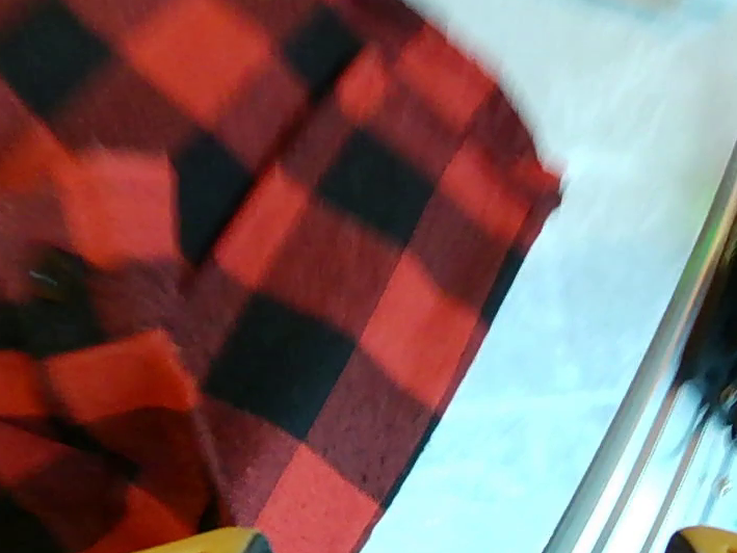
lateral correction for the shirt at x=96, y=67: left
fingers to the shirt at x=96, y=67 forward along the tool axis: 0.142 metres
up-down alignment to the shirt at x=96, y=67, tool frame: up 0.030 metres
